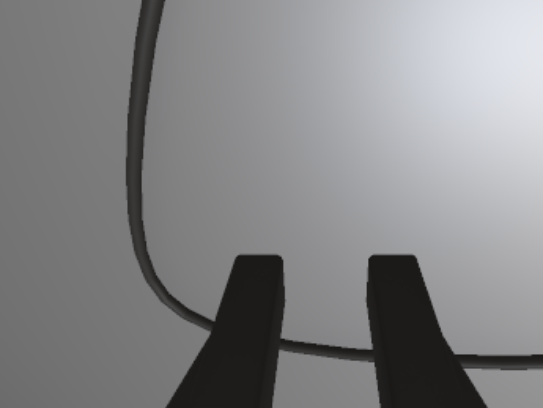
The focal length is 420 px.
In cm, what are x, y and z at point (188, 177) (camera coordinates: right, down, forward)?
(-2.9, -1.0, 15.3)

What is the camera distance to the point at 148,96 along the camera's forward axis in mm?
136

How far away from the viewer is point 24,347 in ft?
1.14

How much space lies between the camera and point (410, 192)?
122 mm

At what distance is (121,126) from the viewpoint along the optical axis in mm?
149

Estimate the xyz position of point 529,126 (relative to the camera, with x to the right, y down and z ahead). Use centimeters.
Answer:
(6.4, -1.9, 9.6)

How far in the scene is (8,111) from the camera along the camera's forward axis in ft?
0.55

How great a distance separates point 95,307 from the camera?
255 mm

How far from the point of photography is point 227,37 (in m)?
0.11

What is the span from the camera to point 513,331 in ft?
0.47

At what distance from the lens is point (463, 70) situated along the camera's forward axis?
0.307 ft
